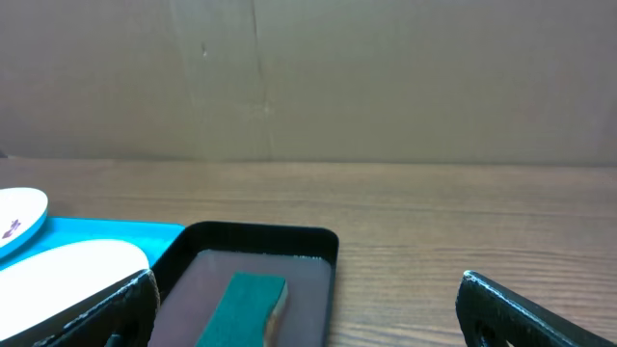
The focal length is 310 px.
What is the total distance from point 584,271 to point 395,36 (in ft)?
1.33

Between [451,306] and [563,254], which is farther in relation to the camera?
[563,254]

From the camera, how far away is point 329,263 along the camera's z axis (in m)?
0.36

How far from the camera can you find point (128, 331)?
3.21 inches

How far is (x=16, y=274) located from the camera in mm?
355

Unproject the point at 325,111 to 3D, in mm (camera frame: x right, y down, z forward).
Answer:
(37, -114, 589)

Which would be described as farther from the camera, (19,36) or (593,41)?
(19,36)

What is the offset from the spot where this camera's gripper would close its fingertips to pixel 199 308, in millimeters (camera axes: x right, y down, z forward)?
(-107, 103, 219)

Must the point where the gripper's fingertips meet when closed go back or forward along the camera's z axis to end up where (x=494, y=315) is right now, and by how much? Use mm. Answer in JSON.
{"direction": "back", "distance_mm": 18}

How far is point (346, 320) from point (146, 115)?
580mm

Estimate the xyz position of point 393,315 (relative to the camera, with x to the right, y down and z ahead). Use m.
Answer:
(0.084, 0.137, 0.297)

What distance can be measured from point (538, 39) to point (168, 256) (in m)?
0.61

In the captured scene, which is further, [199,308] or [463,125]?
[463,125]

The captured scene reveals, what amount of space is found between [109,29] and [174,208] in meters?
0.37

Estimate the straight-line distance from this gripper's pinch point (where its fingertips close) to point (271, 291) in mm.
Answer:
213

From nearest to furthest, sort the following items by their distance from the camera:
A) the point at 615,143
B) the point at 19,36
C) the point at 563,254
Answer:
the point at 563,254 < the point at 615,143 < the point at 19,36

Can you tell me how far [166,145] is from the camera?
0.68 metres

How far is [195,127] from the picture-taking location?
647 mm

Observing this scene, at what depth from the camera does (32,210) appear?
46.0 centimetres

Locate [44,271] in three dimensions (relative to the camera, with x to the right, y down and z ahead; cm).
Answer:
(-30.9, 11.7, 36.6)

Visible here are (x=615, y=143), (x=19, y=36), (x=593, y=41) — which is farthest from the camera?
(x=19, y=36)

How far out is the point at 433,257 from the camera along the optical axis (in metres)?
0.37

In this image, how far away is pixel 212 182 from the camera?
1.902 feet

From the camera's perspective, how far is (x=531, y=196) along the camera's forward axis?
1.572 ft

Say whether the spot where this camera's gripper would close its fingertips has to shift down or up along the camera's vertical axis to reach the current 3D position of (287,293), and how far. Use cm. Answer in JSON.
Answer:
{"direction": "down", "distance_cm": 8.3}

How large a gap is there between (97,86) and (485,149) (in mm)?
779

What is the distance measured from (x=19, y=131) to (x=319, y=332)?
34.13 inches
